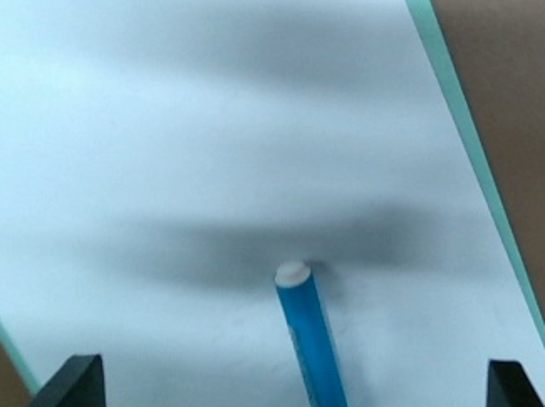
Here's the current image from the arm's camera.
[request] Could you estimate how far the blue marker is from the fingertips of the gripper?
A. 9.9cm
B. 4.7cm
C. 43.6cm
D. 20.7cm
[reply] A
